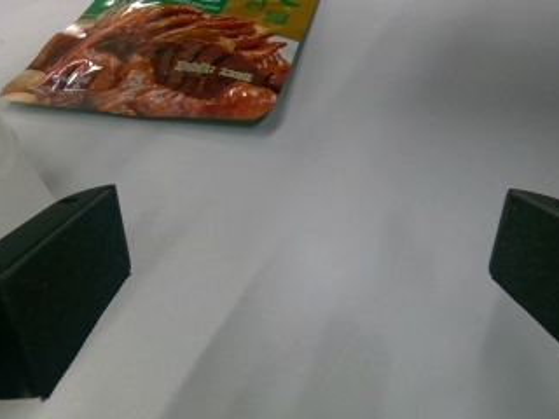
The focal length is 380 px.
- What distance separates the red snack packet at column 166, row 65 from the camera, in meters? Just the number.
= 0.21
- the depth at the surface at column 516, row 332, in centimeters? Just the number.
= 12
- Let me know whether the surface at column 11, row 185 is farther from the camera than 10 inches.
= Nope
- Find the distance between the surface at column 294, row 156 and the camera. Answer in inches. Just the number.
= 7
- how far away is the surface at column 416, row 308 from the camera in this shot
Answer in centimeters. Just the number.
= 13
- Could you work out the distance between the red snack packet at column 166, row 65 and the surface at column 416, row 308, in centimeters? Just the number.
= 18
